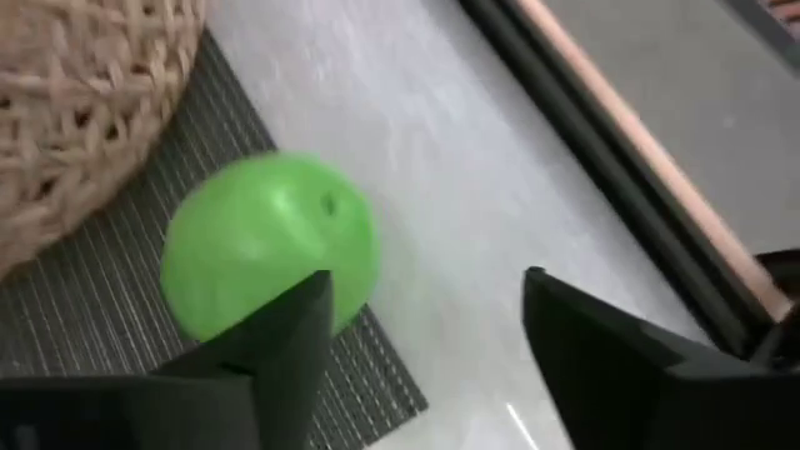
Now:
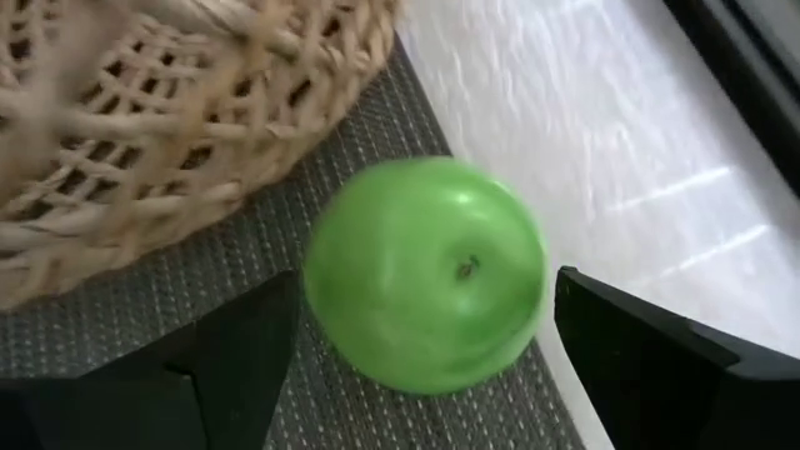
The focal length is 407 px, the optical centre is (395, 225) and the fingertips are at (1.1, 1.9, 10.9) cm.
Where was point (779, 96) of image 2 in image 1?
[547, 82]
